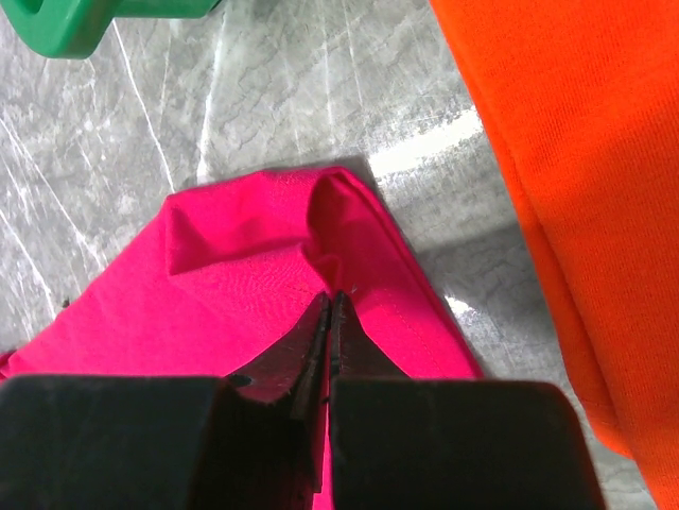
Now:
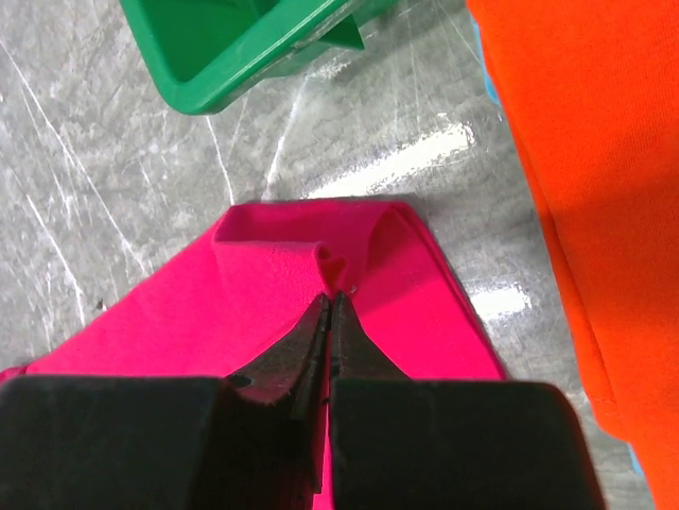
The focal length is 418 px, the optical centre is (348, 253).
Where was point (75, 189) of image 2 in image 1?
[27, 180]
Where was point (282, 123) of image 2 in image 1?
[207, 78]
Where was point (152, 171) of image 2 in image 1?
[91, 152]
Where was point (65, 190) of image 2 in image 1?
[18, 182]
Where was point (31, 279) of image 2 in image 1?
[6, 280]
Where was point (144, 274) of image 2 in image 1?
[101, 268]
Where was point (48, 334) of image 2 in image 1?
[29, 336]
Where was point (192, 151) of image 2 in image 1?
[124, 124]
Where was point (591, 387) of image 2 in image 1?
[583, 389]
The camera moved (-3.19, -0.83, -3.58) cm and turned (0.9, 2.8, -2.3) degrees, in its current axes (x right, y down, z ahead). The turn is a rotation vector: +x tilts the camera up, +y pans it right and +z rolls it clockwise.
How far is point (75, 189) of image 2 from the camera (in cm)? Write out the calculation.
Same point in image 1: (27, 180)
Lens distortion: small
With the camera's turn undone = (27, 180) rotated by (-0.9, -2.8, 2.3) degrees = (-3, 170)
Parallax in x = -3 − 75 = -78 px
Pixels from centre = -3 − 348 = -351 px
Depth = (focal length × move right − pixels from centre × move ahead) ÷ parallax = (418 × (-3.19) − (-351) × (-3.58)) ÷ (-78) = (-1333.42 − 1256.58) ÷ (-78) = -2590 ÷ (-78) = 33.2 cm
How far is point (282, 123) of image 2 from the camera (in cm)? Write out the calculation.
Same point in image 1: (207, 78)
Lens distortion: small
With the camera's turn undone = (207, 78) rotated by (-0.9, -2.8, 2.3) degrees = (192, 77)
Parallax in x = 192 − 282 = -90 px
Pixels from centre = 192 − 348 = -156 px
Depth = (focal length × move right − pixels from centre × move ahead) ÷ parallax = (418 × (-3.19) − (-156) × (-3.58)) ÷ (-90) = (-1333.42 − 558.48) ÷ (-90) = -1891.9 ÷ (-90) = 21.0 cm
